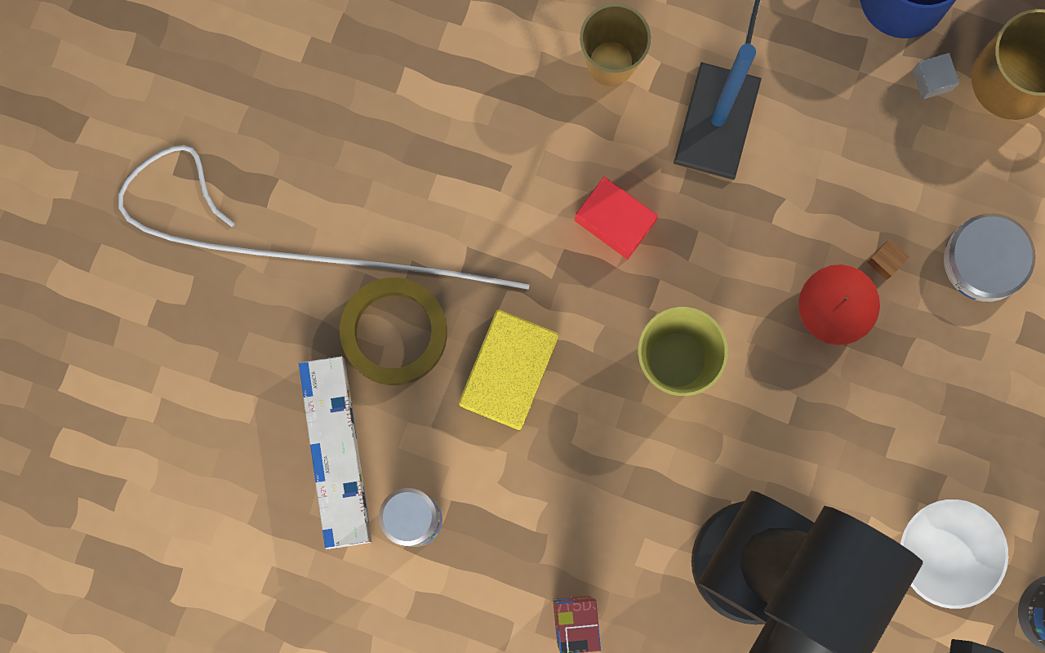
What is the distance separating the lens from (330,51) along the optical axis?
1926 millimetres

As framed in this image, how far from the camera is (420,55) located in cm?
192.5

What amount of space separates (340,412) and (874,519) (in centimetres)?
53.6

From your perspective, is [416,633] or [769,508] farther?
[416,633]

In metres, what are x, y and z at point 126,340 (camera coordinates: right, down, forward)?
(-0.396, 0.014, 1.889)

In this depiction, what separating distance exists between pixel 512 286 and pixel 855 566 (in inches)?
21.26

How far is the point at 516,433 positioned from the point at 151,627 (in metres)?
0.405

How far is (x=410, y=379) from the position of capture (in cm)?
186.0

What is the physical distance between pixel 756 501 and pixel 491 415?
11.25 inches

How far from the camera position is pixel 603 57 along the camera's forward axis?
6.300 feet

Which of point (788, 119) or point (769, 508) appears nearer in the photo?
point (769, 508)

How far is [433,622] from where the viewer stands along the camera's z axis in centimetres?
185.4

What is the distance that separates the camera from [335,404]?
72.53 inches

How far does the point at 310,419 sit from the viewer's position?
1.841 meters

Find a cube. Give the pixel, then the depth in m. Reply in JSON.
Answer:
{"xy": [936, 76], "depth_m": 1.888}

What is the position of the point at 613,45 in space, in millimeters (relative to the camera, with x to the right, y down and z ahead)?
(93, -286, 1922)

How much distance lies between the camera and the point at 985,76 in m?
1.867

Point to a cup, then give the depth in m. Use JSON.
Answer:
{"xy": [614, 42], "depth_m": 1.922}

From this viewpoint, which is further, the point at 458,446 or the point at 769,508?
the point at 458,446
